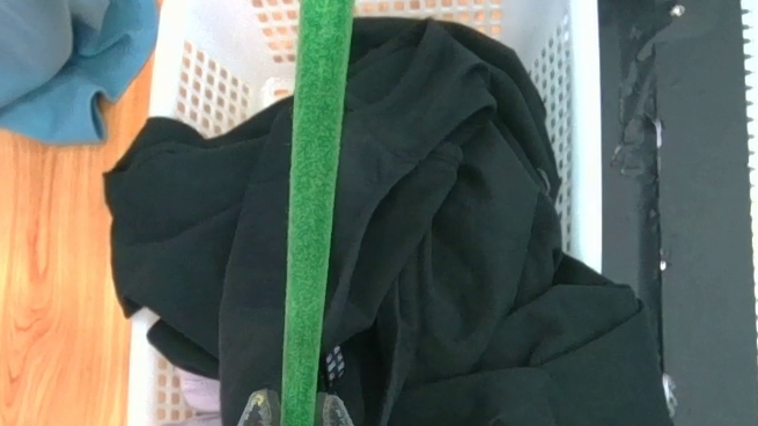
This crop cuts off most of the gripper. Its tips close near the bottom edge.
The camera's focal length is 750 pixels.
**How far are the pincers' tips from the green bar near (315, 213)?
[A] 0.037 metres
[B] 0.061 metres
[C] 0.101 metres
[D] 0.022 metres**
[B] 0.061 metres

